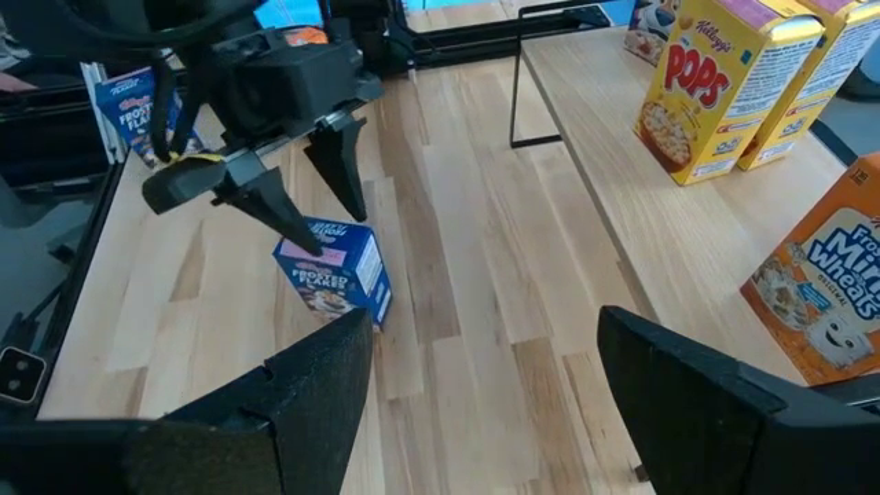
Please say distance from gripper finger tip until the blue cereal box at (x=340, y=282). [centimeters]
28.0

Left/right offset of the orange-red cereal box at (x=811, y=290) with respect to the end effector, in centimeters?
right 18.3

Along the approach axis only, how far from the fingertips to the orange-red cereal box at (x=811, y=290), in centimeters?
11.6

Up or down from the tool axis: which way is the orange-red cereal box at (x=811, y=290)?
down

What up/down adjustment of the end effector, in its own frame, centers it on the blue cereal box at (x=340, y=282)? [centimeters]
down 10.2

